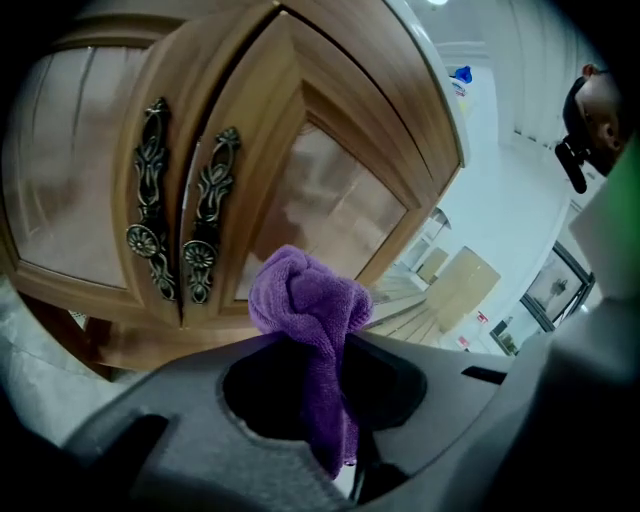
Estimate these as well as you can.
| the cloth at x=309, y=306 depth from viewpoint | 7.9 cm |
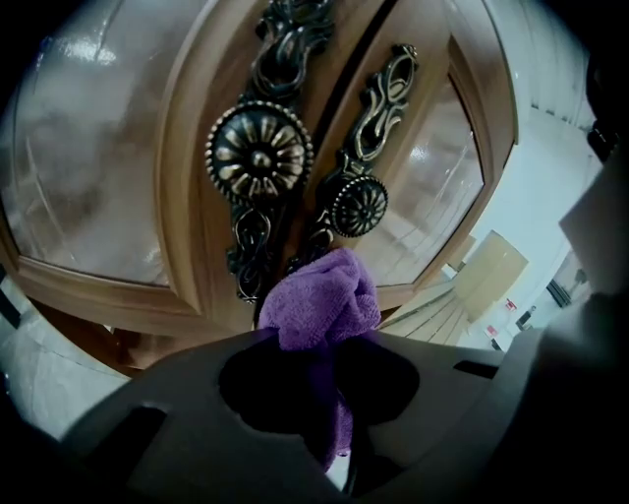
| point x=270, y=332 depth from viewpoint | 7.7 cm |
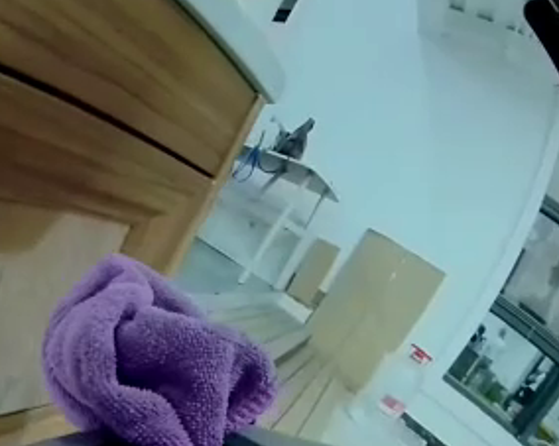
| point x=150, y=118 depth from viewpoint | 15.1 cm |
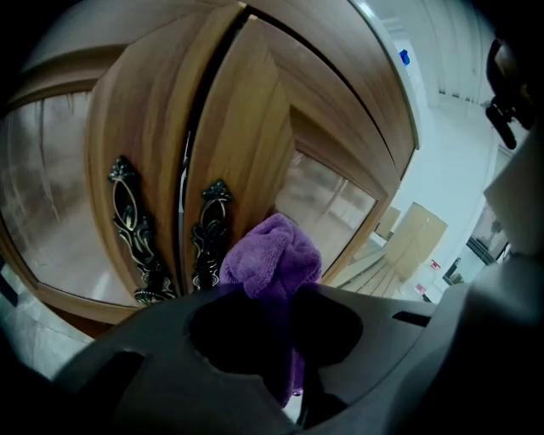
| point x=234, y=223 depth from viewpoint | 7.1 cm |
